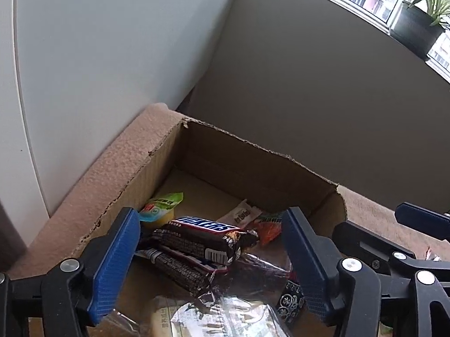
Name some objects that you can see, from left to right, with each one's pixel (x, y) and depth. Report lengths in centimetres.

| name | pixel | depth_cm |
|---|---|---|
| green snack package | [158, 210] | 20.0 |
| brown chocolate bar | [197, 280] | 15.1 |
| brown chocolate bar | [220, 243] | 16.0 |
| red snack packet | [267, 227] | 24.1 |
| black snack wrapper | [291, 302] | 17.6 |

